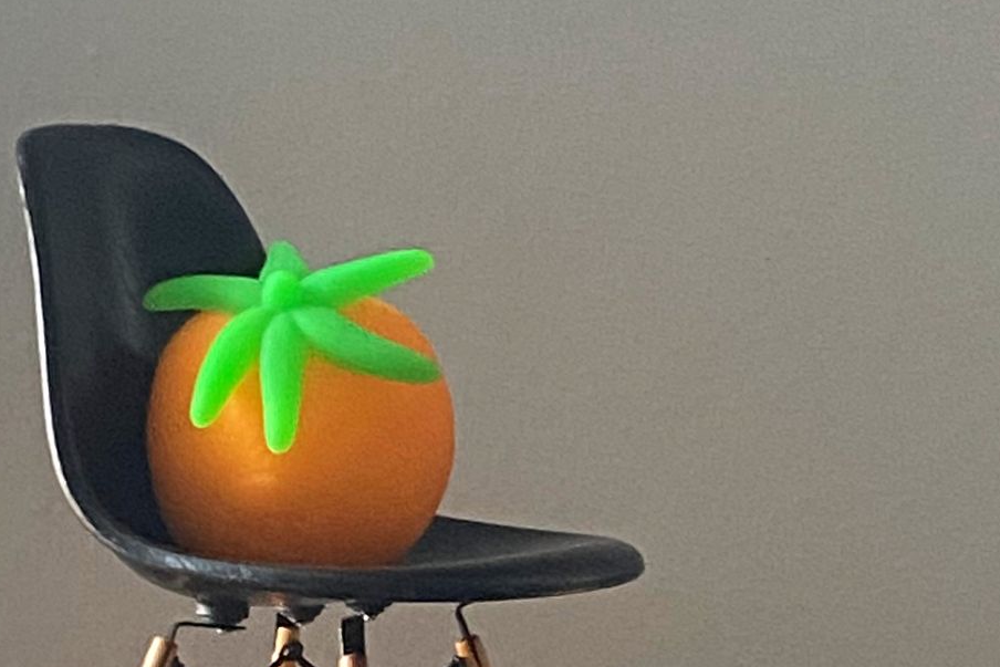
The point at 659,30 and the orange stress toy at 298,412: which of them is farther from the lens?

the point at 659,30

Need the camera-distance difference: the point at 830,308 minus the black chair seat at 115,358. Roughly is fine.

16 cm

Which of these is closer to the viewer: the point at 125,191 or the point at 458,179?

the point at 125,191

If you stretched a string from the orange stress toy at 298,412 straight to the black chair seat at 115,358, how long would it be? Roughly is fine.

4 cm

Find the real distance, not the image one, between the miniature black chair at 106,482 and the point at 458,179. Roughly is fine.

15 cm

